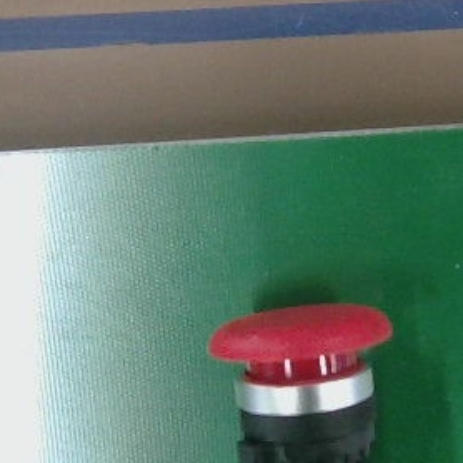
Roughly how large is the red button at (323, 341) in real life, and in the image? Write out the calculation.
Physical size ≈ 3.9 cm
Edge pixels: (212, 354), (390, 334)
Size in the image = √((390 - 212)² + (354 - 334)²) = 179 px
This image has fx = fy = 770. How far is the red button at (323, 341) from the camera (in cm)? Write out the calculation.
Depth = focal length · physical size / size in the image = 770 · 3.9 / 179 = 16.8 cm
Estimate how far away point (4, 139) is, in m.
0.247
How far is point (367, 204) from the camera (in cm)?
18.2
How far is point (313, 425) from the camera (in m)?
0.167
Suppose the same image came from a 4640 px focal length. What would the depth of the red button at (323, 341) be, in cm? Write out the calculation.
Depth = focal length · physical size / size in the image = 4640 · 3.9 / 179 = 101.1 cm
